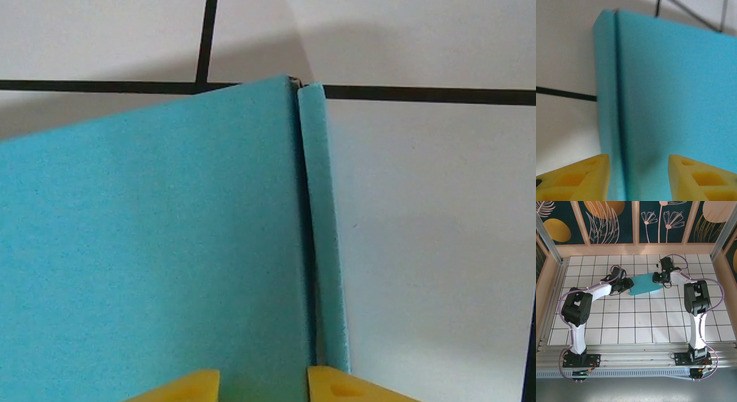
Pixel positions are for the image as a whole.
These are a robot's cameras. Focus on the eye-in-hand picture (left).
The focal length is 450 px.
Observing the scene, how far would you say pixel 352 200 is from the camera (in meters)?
0.125

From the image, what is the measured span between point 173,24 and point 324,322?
10.8 centimetres

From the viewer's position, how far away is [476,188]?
11.6cm

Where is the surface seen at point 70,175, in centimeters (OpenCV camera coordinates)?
(-5.2, -0.7, 11.6)

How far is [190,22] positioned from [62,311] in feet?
0.316

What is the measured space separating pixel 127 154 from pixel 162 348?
48mm

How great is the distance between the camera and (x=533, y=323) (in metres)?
0.109

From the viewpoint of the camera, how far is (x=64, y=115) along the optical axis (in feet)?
0.513

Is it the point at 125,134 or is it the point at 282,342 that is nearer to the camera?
the point at 282,342

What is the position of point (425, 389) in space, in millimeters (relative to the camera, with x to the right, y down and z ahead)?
(41, 49, 114)

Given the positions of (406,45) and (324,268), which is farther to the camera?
(406,45)

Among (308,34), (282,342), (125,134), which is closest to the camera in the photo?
(282,342)

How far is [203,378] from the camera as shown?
3.26 inches

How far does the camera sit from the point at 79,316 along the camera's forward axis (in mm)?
110

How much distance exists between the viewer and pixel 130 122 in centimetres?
11.3

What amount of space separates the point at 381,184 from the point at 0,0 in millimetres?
158

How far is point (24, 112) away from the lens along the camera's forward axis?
0.530ft
